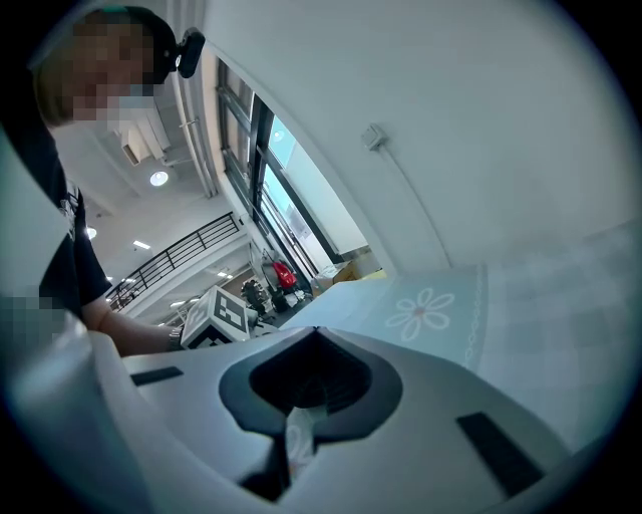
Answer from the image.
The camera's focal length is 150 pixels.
The depth of the spot at pixel <287, 292> is 3.2 metres.
Taking depth into account, the spot at pixel <292, 271> and the spot at pixel <256, 265> are 1.4 metres apart.
The spot at pixel <253, 200> has a depth from the camera of 3.1 metres.
